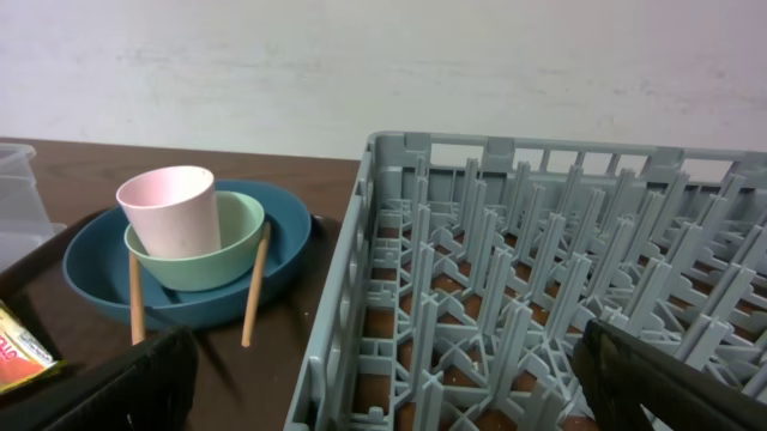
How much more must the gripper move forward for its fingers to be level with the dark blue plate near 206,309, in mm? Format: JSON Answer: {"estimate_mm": 155}
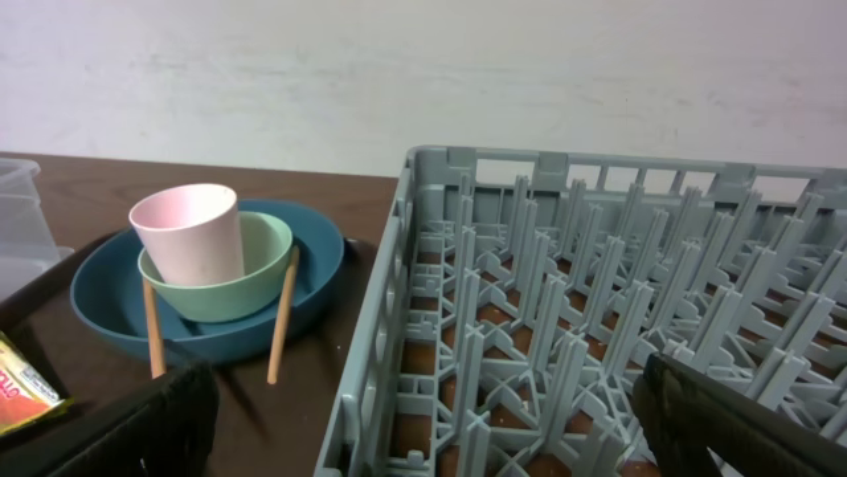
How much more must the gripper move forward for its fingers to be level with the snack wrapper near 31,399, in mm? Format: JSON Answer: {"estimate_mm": 131}
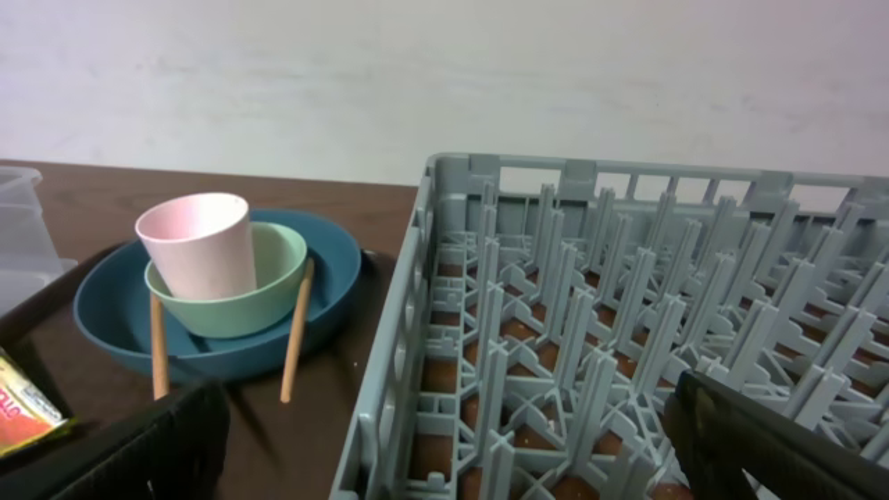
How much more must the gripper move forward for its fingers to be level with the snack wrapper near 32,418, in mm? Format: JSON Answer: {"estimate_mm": 131}
